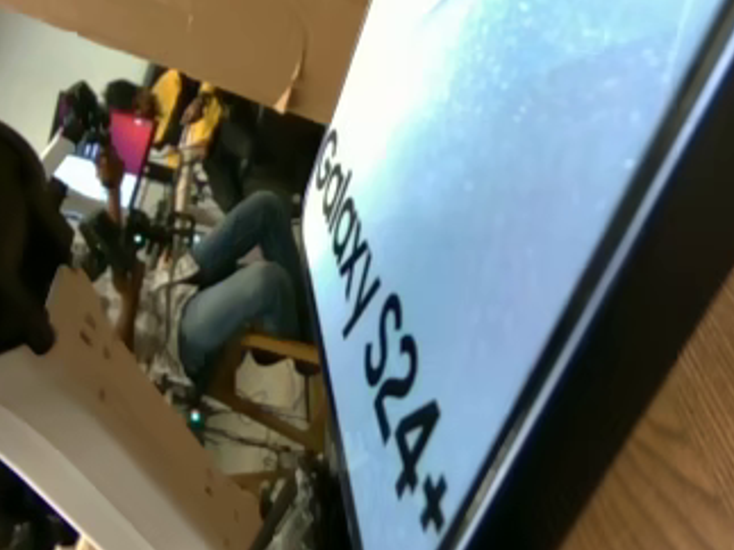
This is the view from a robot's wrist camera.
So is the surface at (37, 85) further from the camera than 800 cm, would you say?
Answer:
nope
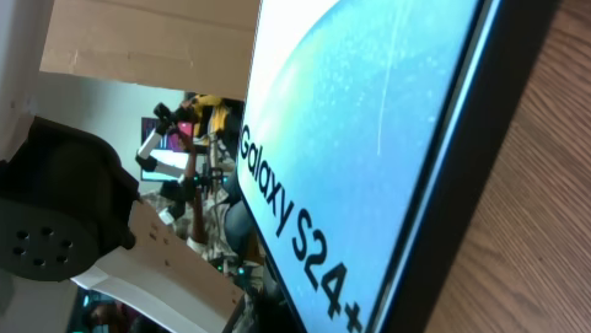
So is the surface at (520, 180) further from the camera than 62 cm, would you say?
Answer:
nope
